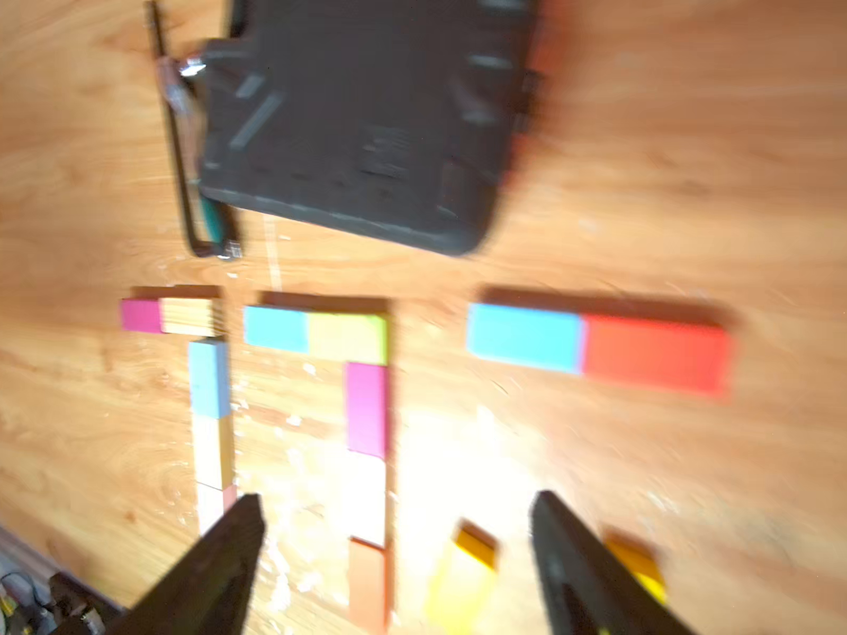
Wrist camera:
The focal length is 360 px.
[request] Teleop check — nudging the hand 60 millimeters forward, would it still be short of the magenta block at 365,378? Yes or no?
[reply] yes
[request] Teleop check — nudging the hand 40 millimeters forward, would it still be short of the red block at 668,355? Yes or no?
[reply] yes
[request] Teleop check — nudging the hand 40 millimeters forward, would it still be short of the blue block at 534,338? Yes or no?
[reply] yes
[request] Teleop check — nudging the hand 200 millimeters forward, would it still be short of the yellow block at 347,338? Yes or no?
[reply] no
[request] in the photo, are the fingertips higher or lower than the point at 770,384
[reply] In the photo, the fingertips appear lower than the point at 770,384.
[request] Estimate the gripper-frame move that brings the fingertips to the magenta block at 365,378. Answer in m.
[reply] It's 0.025 meters left, 0.058 meters down and 0.135 meters forward.
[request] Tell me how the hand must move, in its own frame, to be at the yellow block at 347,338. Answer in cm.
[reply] Measured from the fingertips in the end effector's frame, the yellow block at 347,338 lies 3.7 centimeters left, 3.7 centimeters down and 14.8 centimeters forward.
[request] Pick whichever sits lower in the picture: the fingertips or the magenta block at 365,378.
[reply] In the picture, the fingertips appear lower than the magenta block at 365,378.
